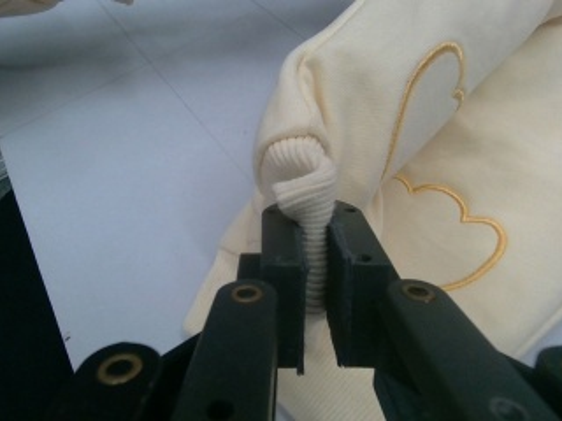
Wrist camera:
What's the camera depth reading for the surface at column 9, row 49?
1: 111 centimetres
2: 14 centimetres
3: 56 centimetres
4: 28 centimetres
4
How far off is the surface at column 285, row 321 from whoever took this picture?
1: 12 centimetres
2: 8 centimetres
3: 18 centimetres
2
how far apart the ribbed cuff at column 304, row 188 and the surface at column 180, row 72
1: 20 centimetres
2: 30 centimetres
1
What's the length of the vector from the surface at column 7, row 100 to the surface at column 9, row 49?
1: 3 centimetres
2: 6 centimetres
2
